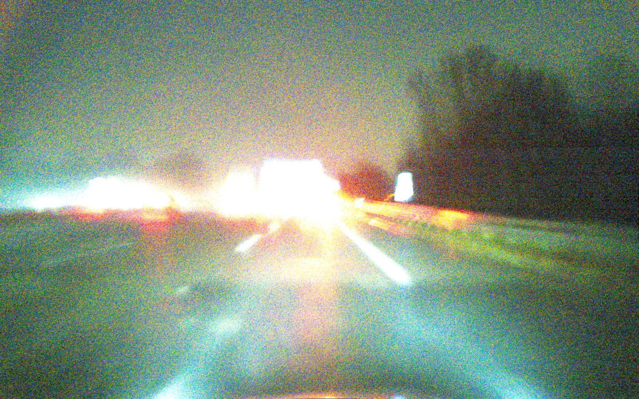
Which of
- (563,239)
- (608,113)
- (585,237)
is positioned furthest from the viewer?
(608,113)

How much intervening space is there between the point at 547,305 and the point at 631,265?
273 centimetres

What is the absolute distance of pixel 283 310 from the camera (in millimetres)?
7320

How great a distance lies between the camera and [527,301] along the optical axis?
8140 millimetres

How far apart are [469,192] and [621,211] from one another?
31.9 ft

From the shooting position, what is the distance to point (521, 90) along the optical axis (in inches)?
1029

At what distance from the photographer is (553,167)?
22165 mm

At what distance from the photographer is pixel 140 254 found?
14261 mm

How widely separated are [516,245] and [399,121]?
24.5m

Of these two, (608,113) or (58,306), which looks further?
(608,113)

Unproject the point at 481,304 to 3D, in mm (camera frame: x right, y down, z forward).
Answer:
(2258, 1493, 7748)

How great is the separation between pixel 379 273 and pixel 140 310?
500 cm

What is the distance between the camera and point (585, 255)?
1238 centimetres

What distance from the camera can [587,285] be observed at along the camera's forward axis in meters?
9.65

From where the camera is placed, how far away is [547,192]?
21.6 meters

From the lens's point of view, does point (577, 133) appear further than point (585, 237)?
Yes

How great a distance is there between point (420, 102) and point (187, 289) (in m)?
32.1

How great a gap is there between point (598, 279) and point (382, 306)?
15.0ft

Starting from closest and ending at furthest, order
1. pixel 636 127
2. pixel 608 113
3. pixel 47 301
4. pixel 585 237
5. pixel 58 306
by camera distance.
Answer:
pixel 58 306 → pixel 47 301 → pixel 585 237 → pixel 636 127 → pixel 608 113

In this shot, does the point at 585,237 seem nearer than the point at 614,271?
No

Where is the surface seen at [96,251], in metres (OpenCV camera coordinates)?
(-6.24, 1.44, 14.70)

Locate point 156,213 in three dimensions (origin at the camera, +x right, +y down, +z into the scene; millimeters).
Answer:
(-12628, 1272, 40348)

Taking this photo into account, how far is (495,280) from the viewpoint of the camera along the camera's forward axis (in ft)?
33.7
